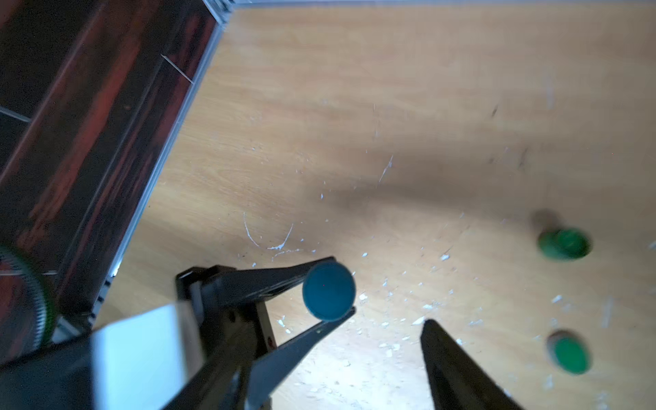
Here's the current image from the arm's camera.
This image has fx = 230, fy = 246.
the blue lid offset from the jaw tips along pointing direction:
3.7 cm.
